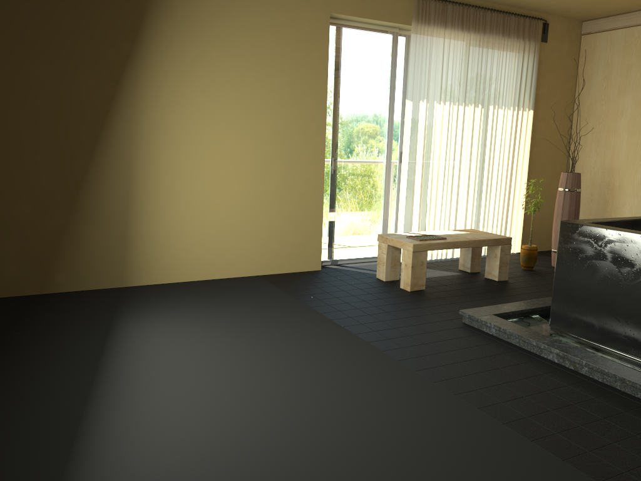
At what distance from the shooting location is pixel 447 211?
19.0 feet

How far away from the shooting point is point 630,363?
314 centimetres

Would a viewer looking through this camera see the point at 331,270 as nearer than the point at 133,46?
No

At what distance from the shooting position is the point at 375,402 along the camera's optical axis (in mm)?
2592

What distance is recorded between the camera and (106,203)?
426 centimetres

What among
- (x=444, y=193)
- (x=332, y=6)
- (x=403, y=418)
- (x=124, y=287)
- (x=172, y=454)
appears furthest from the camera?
(x=444, y=193)

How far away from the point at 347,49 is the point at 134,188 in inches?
92.4

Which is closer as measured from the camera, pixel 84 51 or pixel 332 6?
pixel 84 51

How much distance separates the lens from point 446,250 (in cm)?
589

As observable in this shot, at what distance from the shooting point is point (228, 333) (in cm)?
344

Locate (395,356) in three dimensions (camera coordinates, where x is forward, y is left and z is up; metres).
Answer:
(3.17, -0.43, -0.71)

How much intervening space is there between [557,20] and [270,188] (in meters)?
3.87

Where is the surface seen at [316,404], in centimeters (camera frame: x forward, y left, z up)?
(255, 2, -79)

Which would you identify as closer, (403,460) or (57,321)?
(403,460)

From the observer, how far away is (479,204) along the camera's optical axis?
5.99 m

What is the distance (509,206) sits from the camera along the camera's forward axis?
620 cm

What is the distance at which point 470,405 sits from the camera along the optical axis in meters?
2.59

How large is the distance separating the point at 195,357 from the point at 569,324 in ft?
7.57

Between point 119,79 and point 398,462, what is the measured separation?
134 inches

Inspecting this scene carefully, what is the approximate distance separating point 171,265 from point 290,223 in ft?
3.63

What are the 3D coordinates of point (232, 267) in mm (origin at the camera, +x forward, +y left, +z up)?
(4817, 763, -304)

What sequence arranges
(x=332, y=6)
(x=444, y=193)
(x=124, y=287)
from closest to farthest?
(x=124, y=287), (x=332, y=6), (x=444, y=193)

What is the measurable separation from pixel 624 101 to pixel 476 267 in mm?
2555
